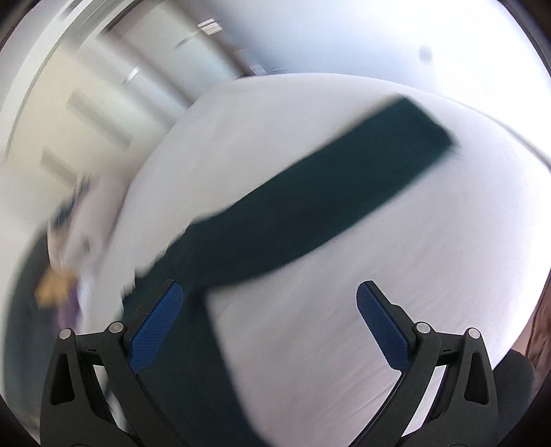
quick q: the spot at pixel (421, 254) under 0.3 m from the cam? Yes
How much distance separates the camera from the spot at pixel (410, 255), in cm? About 14.8 cm
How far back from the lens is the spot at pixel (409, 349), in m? About 0.054 m
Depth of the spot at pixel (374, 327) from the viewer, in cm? About 8.3 cm
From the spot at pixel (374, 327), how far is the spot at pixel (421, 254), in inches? About 3.9 in
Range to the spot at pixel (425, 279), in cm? About 13.1 cm
